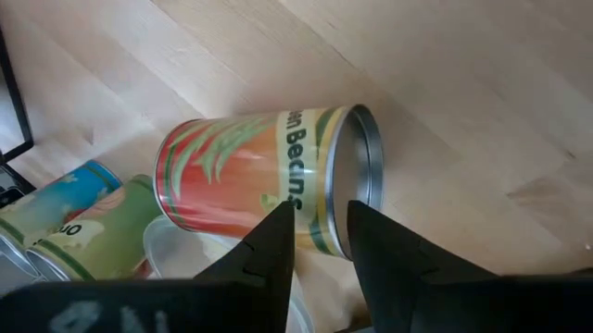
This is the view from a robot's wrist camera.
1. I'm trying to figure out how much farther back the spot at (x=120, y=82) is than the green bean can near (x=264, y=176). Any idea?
10.8 cm
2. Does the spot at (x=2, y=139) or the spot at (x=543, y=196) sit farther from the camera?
The spot at (x=2, y=139)
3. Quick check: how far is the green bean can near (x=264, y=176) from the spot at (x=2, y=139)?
47.0 cm
